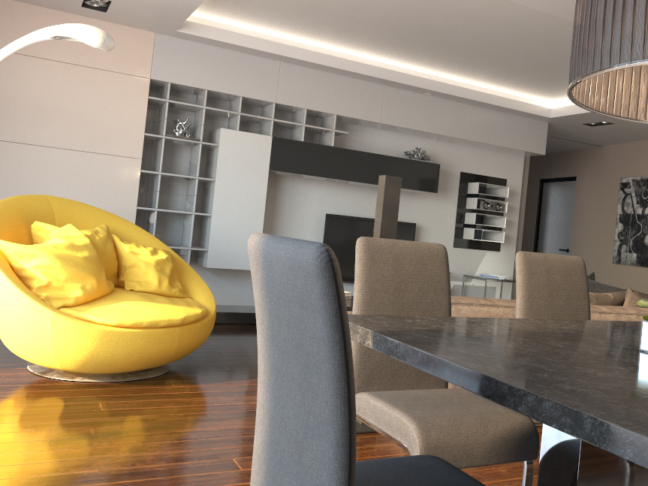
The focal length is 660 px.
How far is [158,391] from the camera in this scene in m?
3.75

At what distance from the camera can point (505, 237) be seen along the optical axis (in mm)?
8024

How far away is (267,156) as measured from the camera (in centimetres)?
635

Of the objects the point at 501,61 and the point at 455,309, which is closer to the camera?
the point at 455,309

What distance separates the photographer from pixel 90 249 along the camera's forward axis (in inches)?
160

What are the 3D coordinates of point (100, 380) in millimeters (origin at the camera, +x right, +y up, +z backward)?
(-1223, -759, -3874)

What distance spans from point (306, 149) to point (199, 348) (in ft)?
7.80

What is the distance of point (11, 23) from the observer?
5471 mm

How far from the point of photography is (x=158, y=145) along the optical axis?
613 cm

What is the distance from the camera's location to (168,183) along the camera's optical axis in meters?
6.37

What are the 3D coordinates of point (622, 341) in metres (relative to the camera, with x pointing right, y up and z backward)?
(0.79, -0.26, -1.69)

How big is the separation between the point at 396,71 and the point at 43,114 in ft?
10.5

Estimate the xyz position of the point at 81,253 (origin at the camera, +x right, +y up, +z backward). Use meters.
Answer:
(-1.36, -0.06, -3.95)

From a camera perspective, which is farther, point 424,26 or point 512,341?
point 424,26

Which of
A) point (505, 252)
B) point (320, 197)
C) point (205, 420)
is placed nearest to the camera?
point (205, 420)

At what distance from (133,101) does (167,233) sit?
4.15 feet

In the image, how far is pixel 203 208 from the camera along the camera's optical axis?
6480 mm

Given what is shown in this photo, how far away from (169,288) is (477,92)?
13.6 ft

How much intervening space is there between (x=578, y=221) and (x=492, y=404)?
8098mm

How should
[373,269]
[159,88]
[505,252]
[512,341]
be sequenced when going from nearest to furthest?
[512,341]
[373,269]
[159,88]
[505,252]

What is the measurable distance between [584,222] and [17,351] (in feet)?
25.5

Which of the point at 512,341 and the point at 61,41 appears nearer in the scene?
the point at 512,341

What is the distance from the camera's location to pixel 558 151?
996 cm
